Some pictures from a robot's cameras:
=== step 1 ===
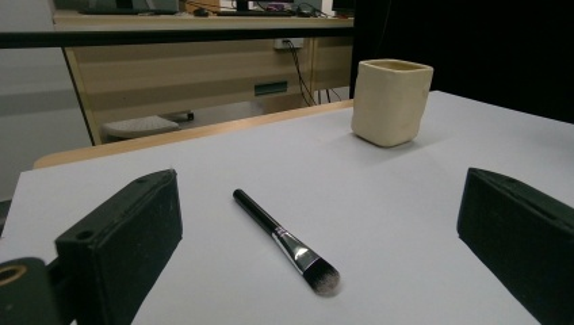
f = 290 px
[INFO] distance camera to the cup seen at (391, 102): 378 millimeters
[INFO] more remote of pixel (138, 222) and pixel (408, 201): pixel (408, 201)
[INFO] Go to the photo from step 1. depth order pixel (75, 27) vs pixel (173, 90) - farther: pixel (173, 90)
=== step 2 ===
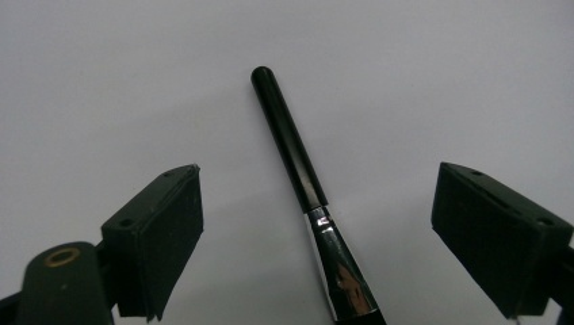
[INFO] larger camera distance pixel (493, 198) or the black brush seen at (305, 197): the black brush seen at (305, 197)
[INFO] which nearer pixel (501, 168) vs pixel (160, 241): pixel (160, 241)
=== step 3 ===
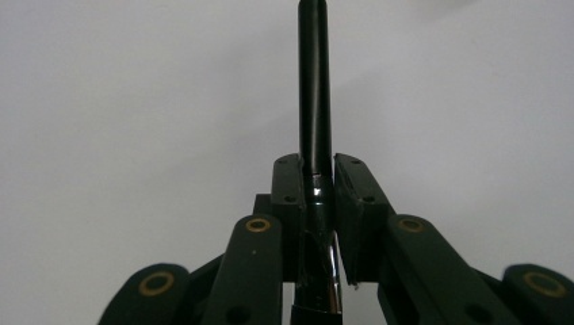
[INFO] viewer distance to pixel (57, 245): 164 millimeters
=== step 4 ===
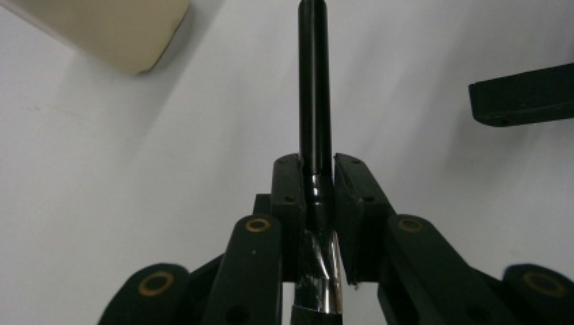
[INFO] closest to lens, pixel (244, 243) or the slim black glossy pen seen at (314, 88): pixel (244, 243)
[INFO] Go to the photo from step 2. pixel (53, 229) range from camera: 134 millimeters
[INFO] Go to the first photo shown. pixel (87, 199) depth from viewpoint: 287 millimeters
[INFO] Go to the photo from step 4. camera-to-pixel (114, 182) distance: 204 millimeters
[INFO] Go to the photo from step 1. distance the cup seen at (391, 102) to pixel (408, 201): 140 millimeters
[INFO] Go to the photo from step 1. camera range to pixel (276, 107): 1810 millimeters
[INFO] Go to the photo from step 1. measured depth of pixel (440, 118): 538 millimeters
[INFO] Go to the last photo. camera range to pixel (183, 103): 206 millimeters
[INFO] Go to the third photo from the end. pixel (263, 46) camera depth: 155 millimeters
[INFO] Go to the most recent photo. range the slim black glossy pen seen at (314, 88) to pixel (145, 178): 157 millimeters
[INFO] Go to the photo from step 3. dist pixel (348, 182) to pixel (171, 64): 161 millimeters
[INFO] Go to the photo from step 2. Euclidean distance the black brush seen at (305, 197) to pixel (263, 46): 83 millimeters
